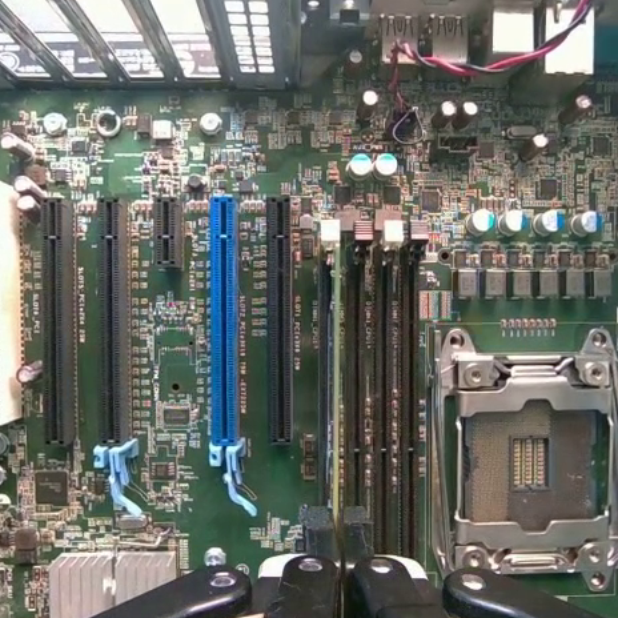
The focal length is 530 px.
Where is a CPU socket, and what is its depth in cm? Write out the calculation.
Position in the image: (529, 460)
Edge pixels: (531, 354), (531, 573)
Apparent size = 573 - 354 = 219 px
True size ≈ 8.4 cm
Distance from the camera = focal length · true size / apparent size = 530 · 8.4 / 219 = 20.3 cm
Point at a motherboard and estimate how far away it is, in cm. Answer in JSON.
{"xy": [239, 325], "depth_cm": 20.1}
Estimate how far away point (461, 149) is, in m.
0.19
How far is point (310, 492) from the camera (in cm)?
20.3
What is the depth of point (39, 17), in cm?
15.3
